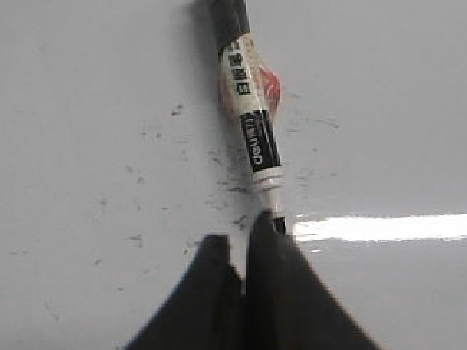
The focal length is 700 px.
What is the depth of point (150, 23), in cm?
36.2
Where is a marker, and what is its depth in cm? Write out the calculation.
Pixel: (252, 91)
Edges: (225, 102), (279, 86)
Size in pixels = √((279 - 225)² + (102 - 86)²) = 56 px
Actual size ≈ 2.9 cm
Depth = focal length · actual size / size in pixels = 700 · 2.9 / 56 = 36.2 cm
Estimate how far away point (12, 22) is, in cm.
36.1
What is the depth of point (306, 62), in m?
0.36
